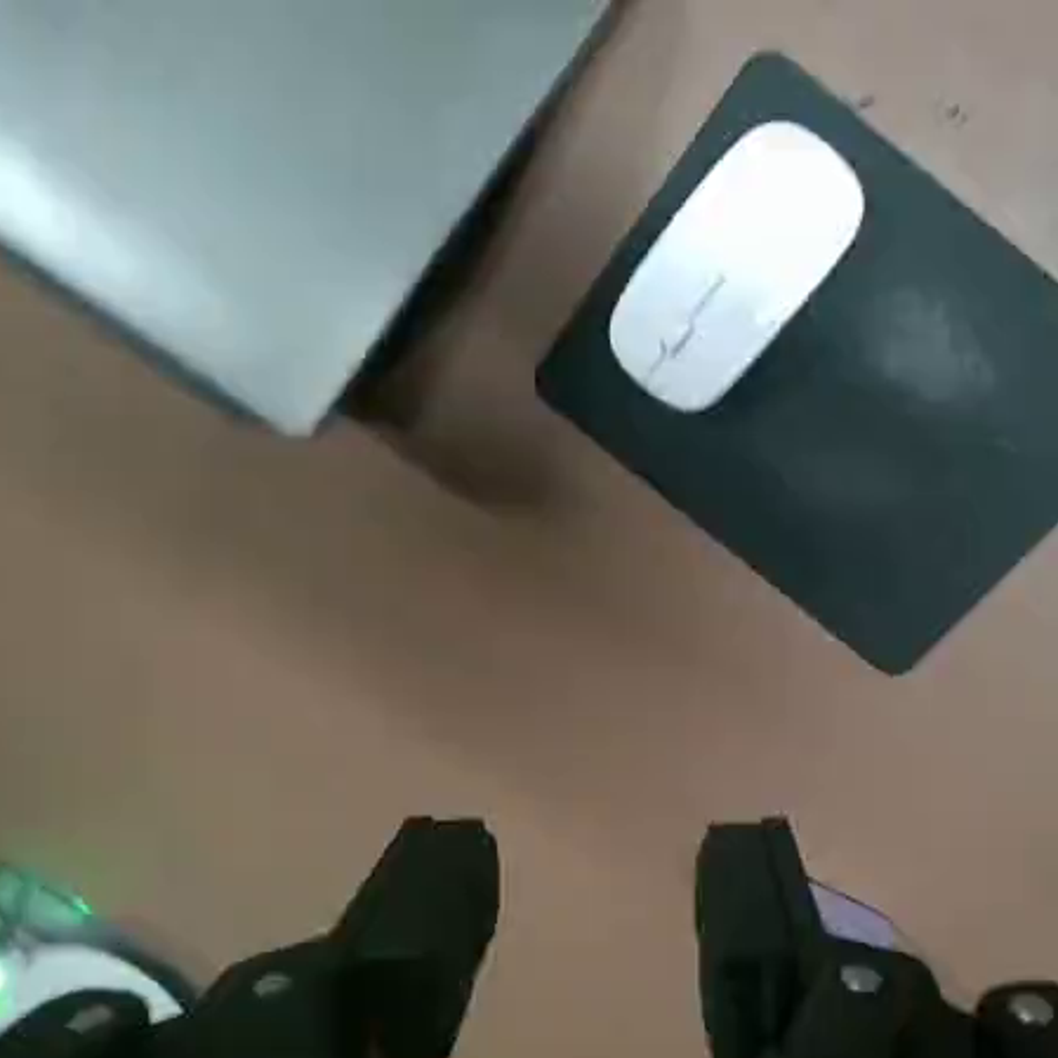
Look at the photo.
What is the true length of the white mouse located at 771,217, not its size in pixels? [inches] Answer: 4.4 in
Before I do anything, I need to know how wide the white mouse located at 771,217 is. [inches] Answer: 2.2 in
Range to the white mouse located at 771,217? [inches] Answer: 13.0 in
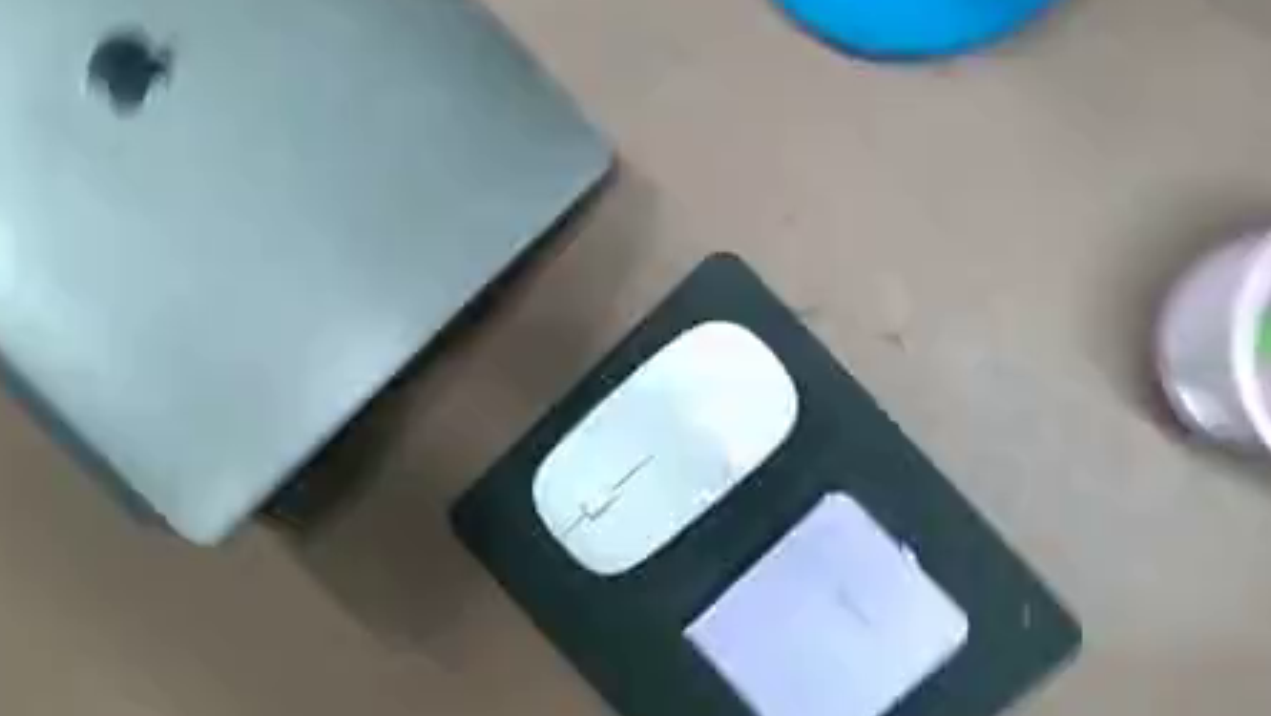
Range to the white mouse located at 708,408? [inches] Answer: 16.3 in
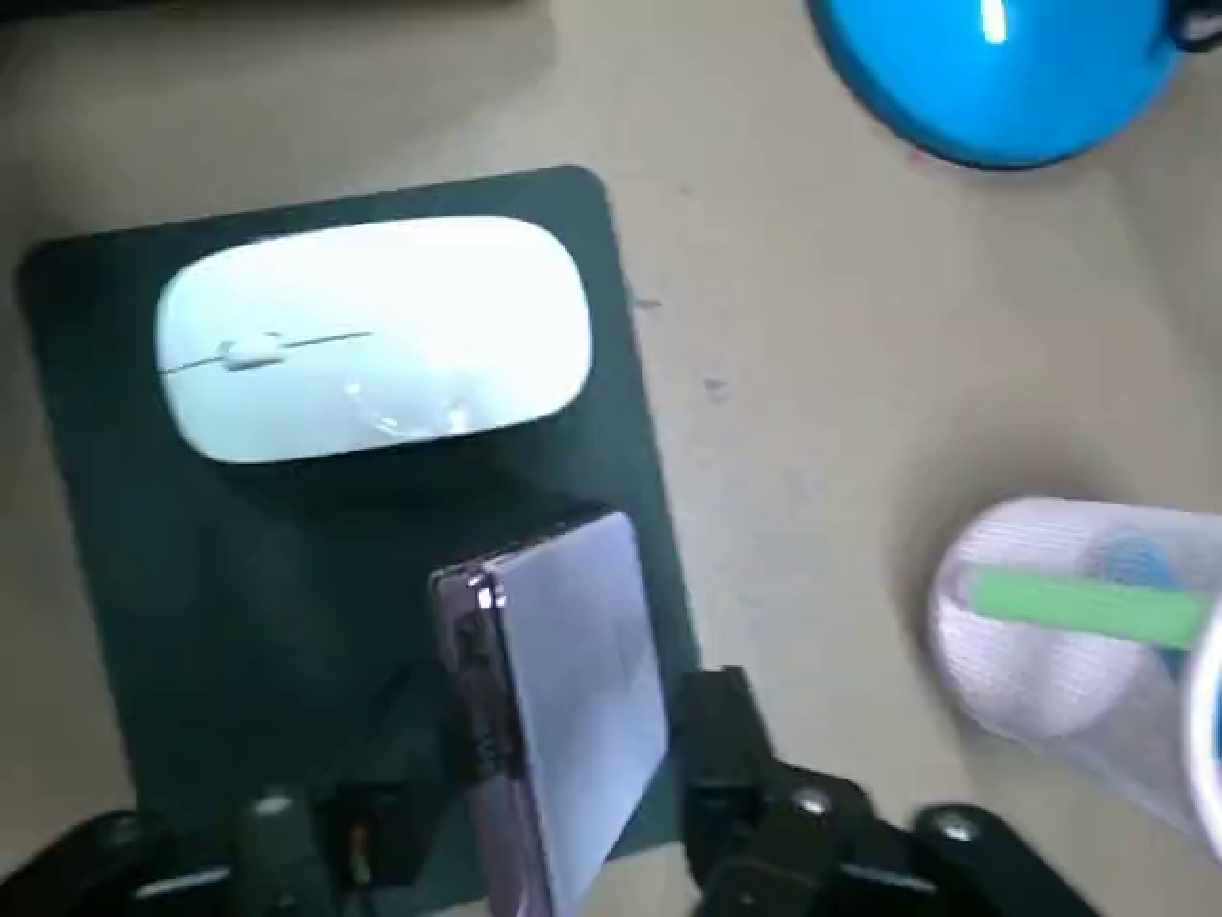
Range to the white mouse located at 371,335? [inches] Answer: 7.3 in
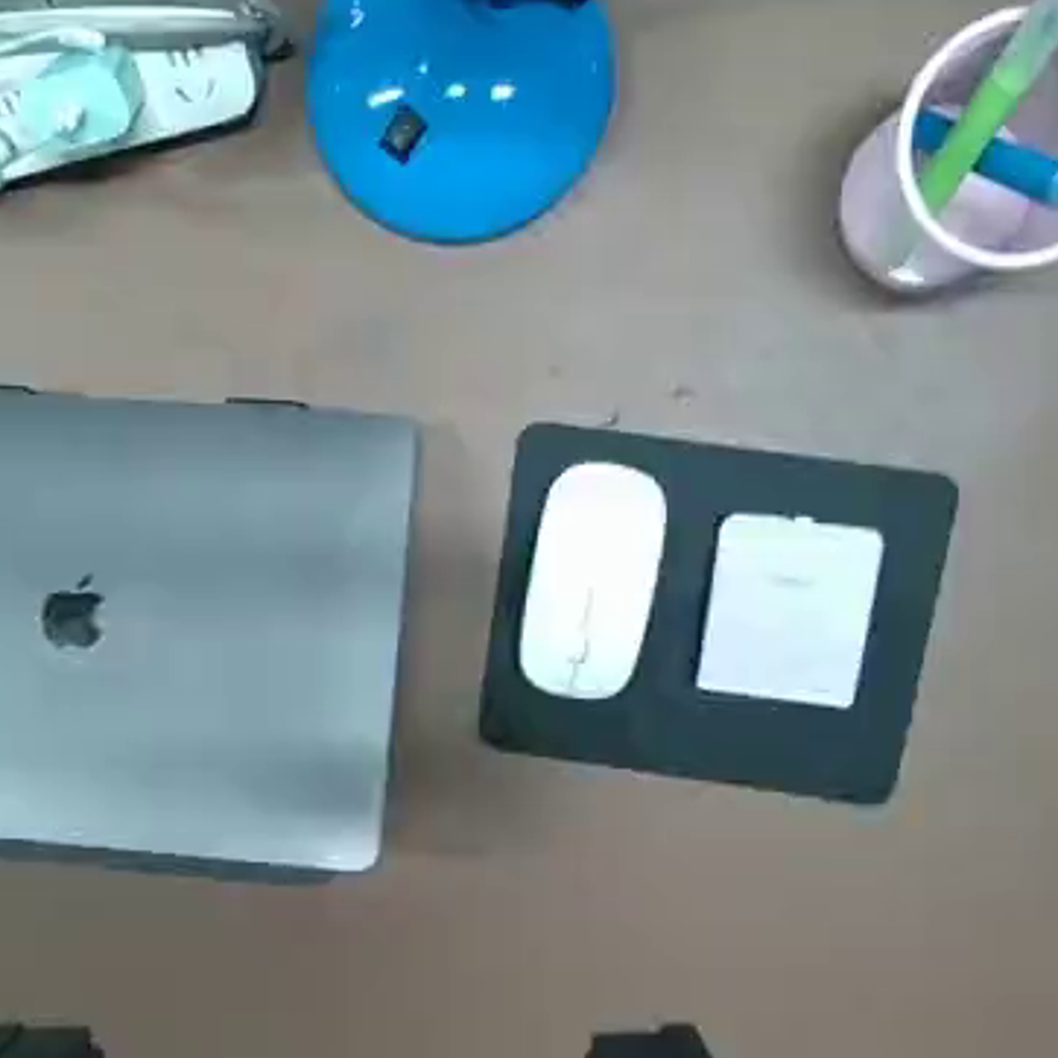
Range to the blue desk lamp located at 457,100? [inches] Answer: 20.0 in
